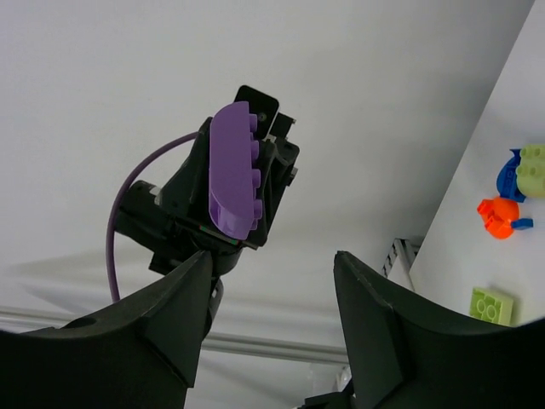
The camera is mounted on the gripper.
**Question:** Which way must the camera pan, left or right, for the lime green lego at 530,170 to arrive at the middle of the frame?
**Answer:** right

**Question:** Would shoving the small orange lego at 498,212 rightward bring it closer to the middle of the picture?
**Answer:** no

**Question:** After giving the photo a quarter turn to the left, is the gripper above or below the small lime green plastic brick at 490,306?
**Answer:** below

